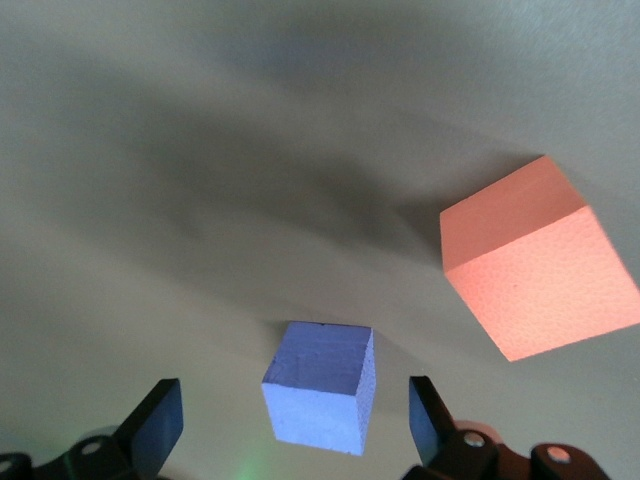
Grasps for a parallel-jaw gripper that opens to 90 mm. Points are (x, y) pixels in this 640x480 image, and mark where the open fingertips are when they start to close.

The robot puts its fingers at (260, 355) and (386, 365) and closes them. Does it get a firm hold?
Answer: Yes

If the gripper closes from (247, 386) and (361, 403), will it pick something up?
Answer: No

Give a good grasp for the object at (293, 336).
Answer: [[265, 367], [386, 397]]

